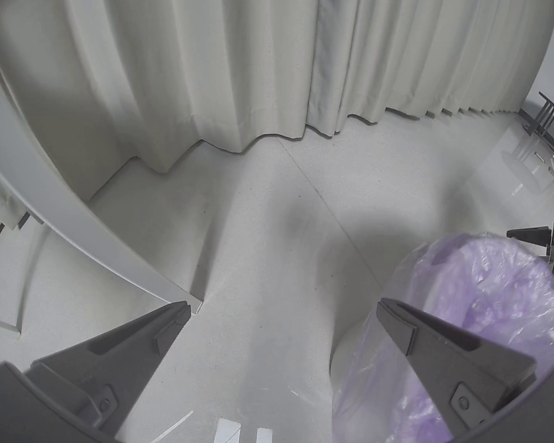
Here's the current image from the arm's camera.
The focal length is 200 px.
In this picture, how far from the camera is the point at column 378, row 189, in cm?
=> 48.0 centimeters
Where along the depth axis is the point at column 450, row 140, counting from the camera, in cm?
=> 65.4 centimeters
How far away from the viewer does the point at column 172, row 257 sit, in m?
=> 0.367 meters
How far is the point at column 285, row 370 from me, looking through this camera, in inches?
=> 10.8 inches
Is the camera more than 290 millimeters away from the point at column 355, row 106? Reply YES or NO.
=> YES
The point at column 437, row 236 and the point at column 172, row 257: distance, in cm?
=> 58.8 centimeters
